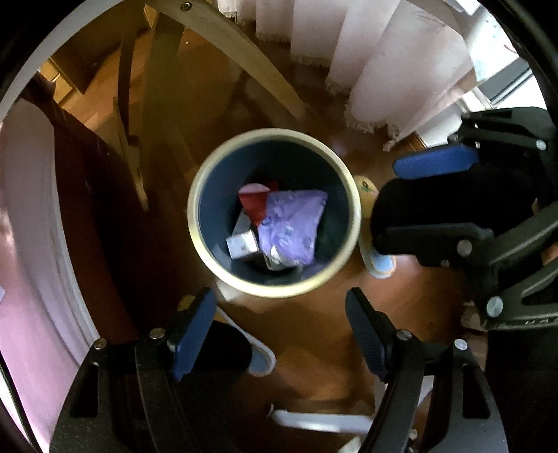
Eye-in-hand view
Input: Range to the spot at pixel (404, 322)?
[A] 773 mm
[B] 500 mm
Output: B
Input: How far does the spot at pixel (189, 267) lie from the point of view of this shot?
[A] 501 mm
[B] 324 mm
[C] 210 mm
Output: A
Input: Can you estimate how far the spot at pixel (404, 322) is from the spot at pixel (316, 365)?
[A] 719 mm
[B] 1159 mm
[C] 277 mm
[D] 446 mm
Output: C
